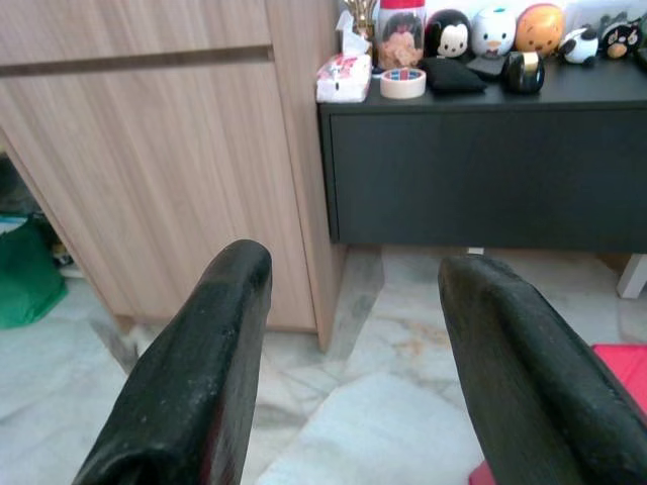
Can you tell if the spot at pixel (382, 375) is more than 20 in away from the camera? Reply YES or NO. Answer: YES
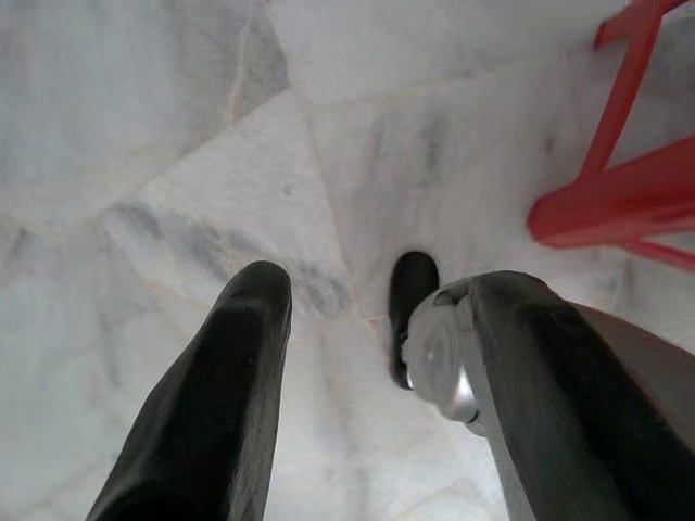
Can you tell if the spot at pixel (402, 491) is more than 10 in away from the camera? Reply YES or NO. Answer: YES
